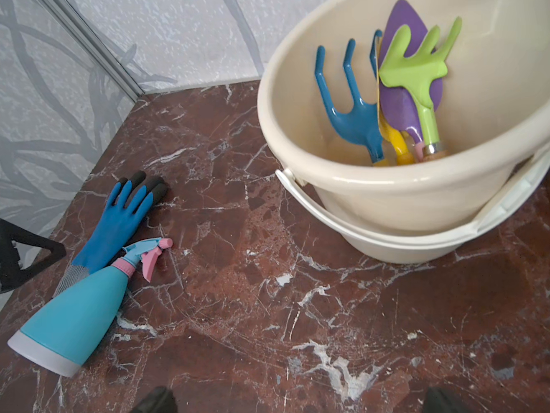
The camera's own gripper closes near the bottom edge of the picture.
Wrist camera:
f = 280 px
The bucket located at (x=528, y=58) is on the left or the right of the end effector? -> Right.
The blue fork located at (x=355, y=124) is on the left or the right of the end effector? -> Right.
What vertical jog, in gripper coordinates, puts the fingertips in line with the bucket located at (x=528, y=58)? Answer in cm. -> 10.5 cm up.
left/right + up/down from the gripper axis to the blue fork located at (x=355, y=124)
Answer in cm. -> 5.6 cm right; 5.6 cm up.
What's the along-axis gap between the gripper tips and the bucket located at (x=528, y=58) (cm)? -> 17.5 cm.
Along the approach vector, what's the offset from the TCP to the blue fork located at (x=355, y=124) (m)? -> 0.238 m.
